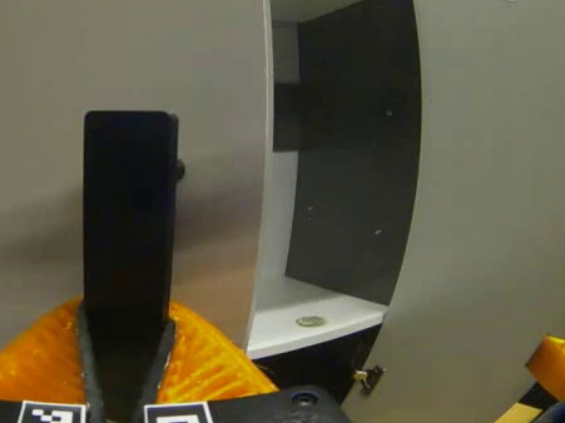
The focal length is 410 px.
Ranking pixel column 59, row 347 and pixel column 380, row 66 by distance from the camera, which comes out farther?
pixel column 380, row 66
whether pixel column 436, row 19 is farther from the viewer than pixel column 155, row 122
Yes.
Pixel column 125, row 242 is how far from the camera, in m? Digits only.
0.120
Tell me how far it is between pixel column 366, row 170 and pixel column 59, row 347. [m] Digits only.
0.460
How far from the camera would you say pixel column 420, row 225 is, in m? Digits only.
0.427
what is distance of pixel column 366, row 170 to the camera
[m] Digits only.
0.514
